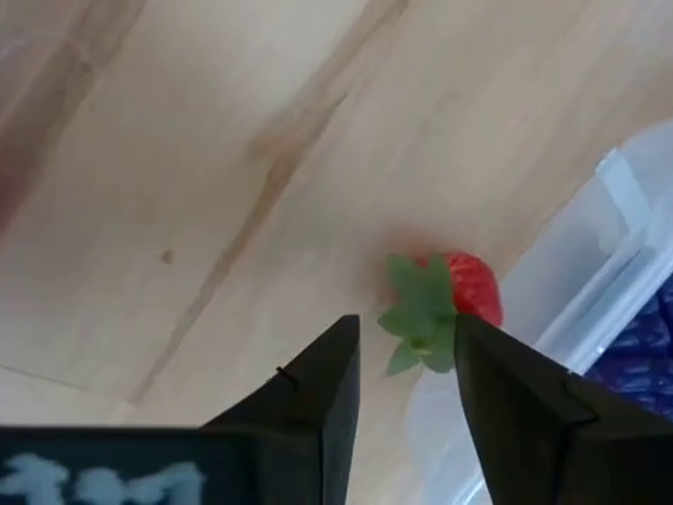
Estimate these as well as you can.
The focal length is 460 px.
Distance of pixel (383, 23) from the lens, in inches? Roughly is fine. 4 inches
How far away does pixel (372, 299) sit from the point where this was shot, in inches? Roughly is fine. 6 inches
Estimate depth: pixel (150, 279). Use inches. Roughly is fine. 5 inches
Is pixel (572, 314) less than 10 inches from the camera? yes
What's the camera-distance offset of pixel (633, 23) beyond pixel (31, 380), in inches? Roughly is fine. 1 inch
